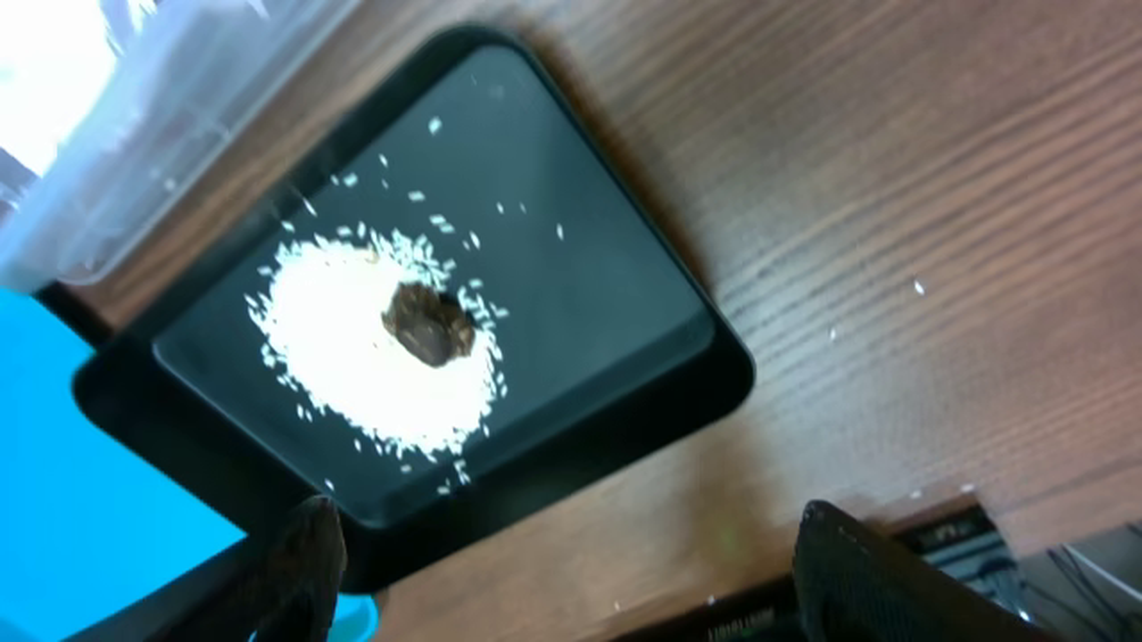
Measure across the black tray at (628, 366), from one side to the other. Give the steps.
True size ≈ 19.8 cm
Edges: (270, 193), (559, 499)
Size in pixels = √((559 − 270)² + (499 − 193)²) = 421 px
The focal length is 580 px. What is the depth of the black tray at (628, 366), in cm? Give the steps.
Depth = focal length × true size / size in pixels = 580 × 19.8 / 421 = 27.3 cm
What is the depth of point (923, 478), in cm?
31.4
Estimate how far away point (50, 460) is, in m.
0.345
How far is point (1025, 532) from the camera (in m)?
0.329
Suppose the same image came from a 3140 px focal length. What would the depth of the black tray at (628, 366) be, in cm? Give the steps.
Depth = focal length × true size / size in pixels = 3140 × 19.8 / 421 = 147.7 cm
